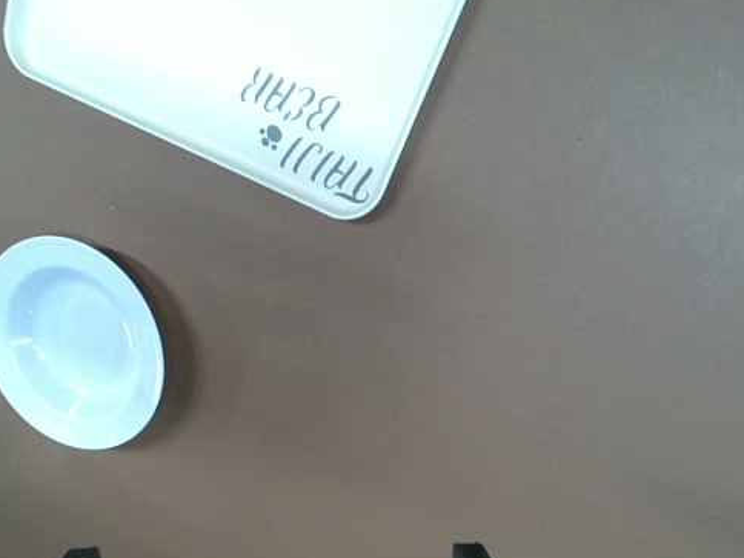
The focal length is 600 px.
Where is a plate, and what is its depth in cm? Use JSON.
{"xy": [71, 338], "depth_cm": 61.3}
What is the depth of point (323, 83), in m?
0.466
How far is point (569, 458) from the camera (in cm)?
49.2
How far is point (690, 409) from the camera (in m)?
0.451
